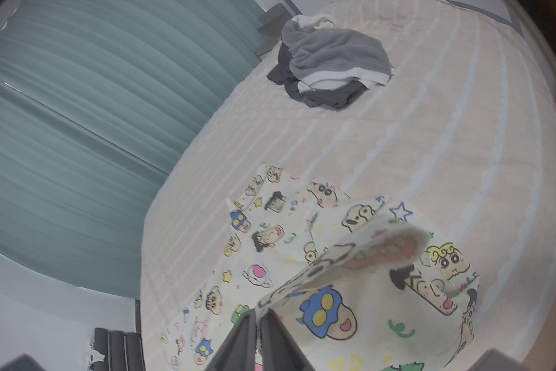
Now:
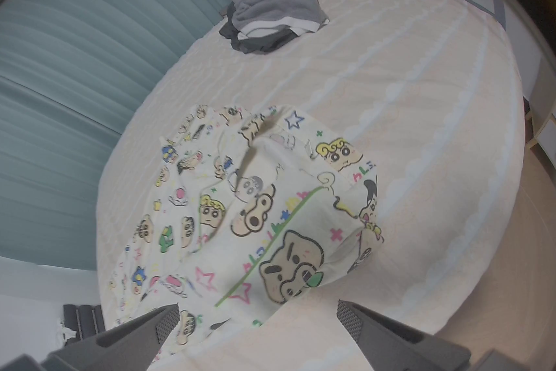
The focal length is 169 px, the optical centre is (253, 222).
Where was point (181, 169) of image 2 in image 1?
[259, 245]
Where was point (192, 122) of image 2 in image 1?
[261, 185]
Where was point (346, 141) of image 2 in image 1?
[456, 248]
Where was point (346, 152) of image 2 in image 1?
[455, 259]
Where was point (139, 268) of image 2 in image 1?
[204, 339]
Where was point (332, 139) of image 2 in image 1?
[442, 243]
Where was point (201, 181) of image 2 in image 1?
[289, 266]
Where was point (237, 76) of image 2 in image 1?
[309, 135]
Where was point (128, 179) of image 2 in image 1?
[182, 230]
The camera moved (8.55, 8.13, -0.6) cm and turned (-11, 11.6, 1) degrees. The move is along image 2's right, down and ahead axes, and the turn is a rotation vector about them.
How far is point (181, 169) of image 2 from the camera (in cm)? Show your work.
Match in image 1: (259, 245)
Lens distortion: too large to triangulate
Estimated depth ≈ 28.7 cm
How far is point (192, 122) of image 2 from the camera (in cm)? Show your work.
Match in image 1: (261, 185)
Lens distortion: too large to triangulate
Estimated depth ≈ 33.3 cm
